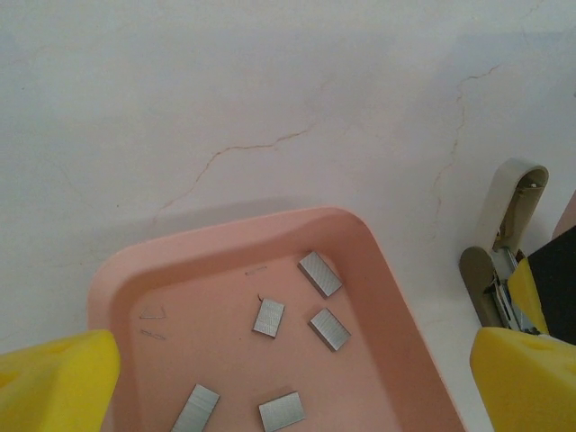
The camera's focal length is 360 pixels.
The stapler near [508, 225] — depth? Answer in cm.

20.0 cm

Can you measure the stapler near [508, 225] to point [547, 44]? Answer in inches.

12.6 in

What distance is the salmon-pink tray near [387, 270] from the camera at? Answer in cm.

16.8 cm

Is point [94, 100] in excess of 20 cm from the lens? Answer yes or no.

yes

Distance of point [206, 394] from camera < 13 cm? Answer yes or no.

no

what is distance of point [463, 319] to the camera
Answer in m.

0.210 m

